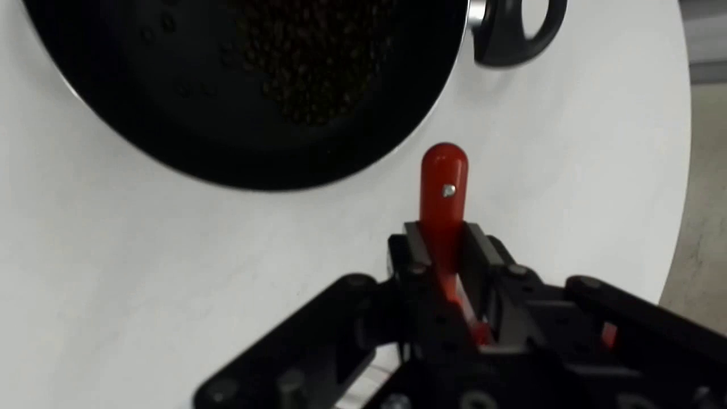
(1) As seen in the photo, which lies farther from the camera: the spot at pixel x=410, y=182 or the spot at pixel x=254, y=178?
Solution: The spot at pixel x=410, y=182.
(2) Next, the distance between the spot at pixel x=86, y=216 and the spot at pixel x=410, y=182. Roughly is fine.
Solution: Around 265 mm.
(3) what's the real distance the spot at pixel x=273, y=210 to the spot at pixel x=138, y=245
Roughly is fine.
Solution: Around 107 mm.
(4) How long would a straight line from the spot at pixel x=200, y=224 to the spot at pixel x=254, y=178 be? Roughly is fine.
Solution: Around 80 mm.
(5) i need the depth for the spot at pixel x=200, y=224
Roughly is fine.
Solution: Around 339 mm.
